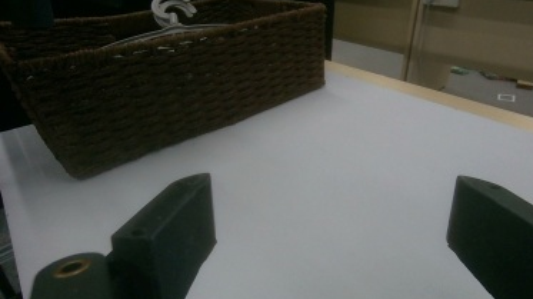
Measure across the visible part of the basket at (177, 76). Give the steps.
Actual size ≈ 37.9 cm
Opposite edges: (20, 102), (324, 67)
Size in pixels = √((324 − 20)² + (102 − 67)²) = 306 px
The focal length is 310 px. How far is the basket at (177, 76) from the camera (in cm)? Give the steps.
Depth = focal length × actual size / size in pixels = 310 × 37.9 / 306 = 38.4 cm
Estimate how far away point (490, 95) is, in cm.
205.1
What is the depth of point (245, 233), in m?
0.265
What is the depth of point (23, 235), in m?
0.270
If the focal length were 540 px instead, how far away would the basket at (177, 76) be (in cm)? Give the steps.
Depth = focal length × actual size / size in pixels = 540 × 37.9 / 306 = 66.9 cm
